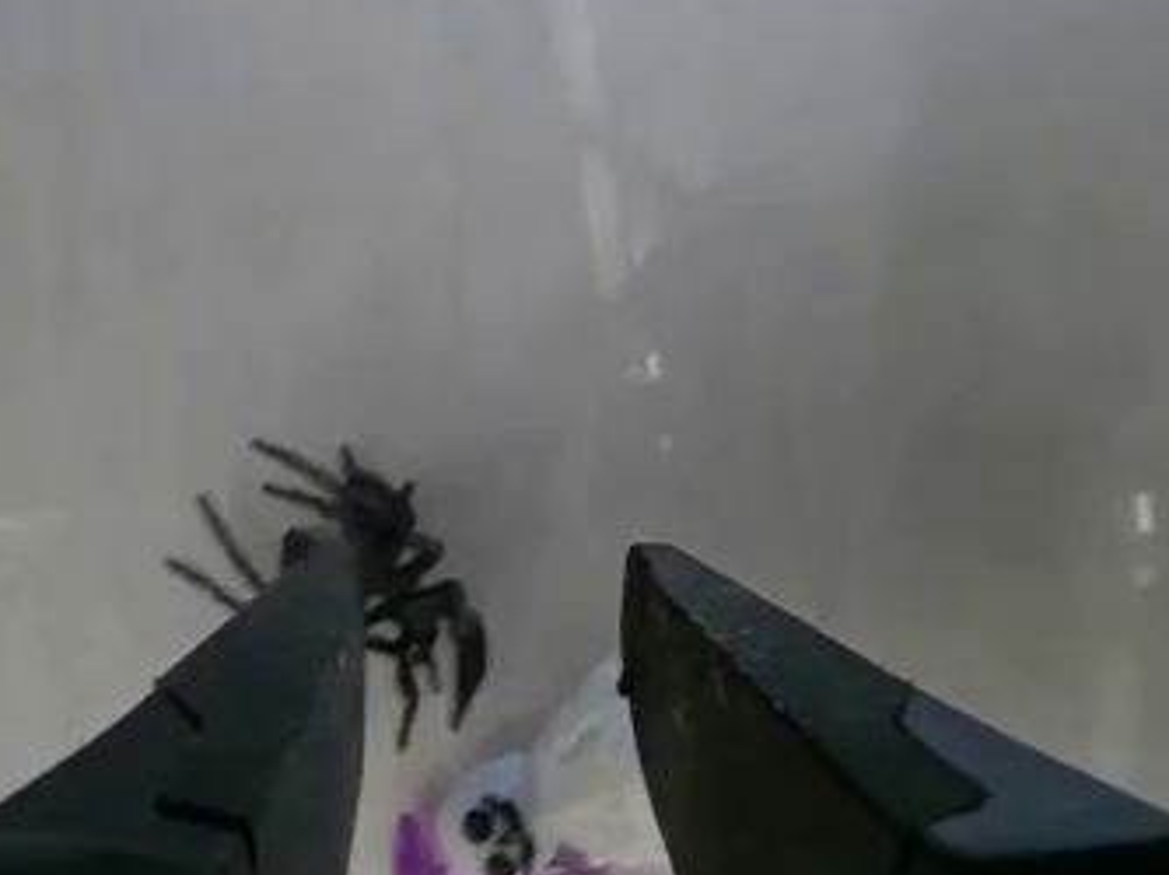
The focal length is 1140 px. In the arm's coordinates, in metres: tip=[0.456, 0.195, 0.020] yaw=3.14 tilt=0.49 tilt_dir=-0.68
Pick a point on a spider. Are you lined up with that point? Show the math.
Spider: pixel (355, 502)
Going straight down, the gripper lands at: (559, 583)
Offset right in the image ≈ -0.022 m
Offset up in the image ≈ 0.008 m
Image right, in the arm's axes = (cos(yaw), sin(yaw)) = (cos(3.14), sin(3.14)) = (-1.000, 0.002)
Image up, in the arm's axes = (-sin(yaw), cos(yaw)) = (-0.002, -1.000)
Move = offset right × image right + offset up × image up = -0.022 × (-1.000, 0.002) + 0.008 × (-0.002, -1.000) = (0.022, -0.008) m
Goal = tip + move = (0.456, 0.195) + (0.022, -0.008) = (0.478, 0.187) m
Distance to move = √(0.022² + (-0.008)²) = 0.023 m
Lined up (within 0.02 m)? 0.023 ≥ 0.02, so no
